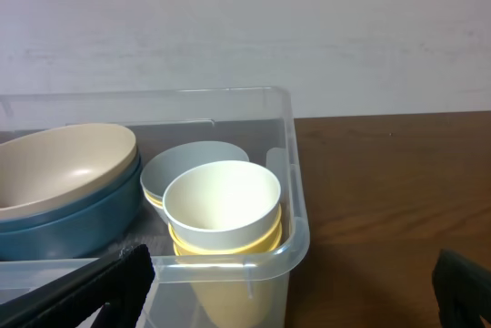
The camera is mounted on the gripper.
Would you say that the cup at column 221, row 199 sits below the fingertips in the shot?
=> No.
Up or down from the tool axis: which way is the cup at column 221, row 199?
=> Down.
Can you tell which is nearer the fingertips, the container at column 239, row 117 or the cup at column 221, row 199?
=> The cup.
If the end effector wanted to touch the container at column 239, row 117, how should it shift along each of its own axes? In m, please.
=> Left 0.065 m / down 0.033 m / forward 0.299 m.
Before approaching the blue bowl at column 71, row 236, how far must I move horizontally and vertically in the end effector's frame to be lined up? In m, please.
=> Left 0.205 m / down 0.106 m.
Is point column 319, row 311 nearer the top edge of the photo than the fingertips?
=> No.
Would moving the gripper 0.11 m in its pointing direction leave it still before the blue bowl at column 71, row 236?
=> Yes.
